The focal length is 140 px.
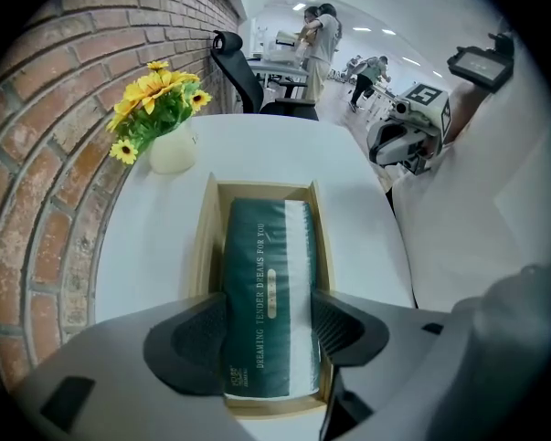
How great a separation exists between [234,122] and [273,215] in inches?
13.89

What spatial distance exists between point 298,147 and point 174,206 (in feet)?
0.932

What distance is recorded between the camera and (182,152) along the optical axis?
20.6 centimetres

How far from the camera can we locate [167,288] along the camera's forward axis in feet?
0.477

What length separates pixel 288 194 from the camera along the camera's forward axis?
0.544ft

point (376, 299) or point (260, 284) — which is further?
point (376, 299)

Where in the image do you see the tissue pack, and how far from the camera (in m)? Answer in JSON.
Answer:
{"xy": [268, 293], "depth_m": 0.086}

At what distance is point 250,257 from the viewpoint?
0.094 metres

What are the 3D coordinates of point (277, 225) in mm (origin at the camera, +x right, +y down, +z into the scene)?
(1, 4, 103)

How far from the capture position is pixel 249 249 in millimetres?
96

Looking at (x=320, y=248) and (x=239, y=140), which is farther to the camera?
(x=239, y=140)

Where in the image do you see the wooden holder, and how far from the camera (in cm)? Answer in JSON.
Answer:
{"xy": [208, 238], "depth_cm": 12.5}

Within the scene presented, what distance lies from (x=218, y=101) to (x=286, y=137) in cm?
108.0

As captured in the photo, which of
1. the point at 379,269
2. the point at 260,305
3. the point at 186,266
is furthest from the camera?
the point at 379,269

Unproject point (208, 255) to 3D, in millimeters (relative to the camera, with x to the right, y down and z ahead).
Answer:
(-64, 33, 122)

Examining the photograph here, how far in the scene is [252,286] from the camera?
8.7 cm

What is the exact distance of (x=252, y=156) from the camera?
26.5 centimetres

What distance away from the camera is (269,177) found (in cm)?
24.7

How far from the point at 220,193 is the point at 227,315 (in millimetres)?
128
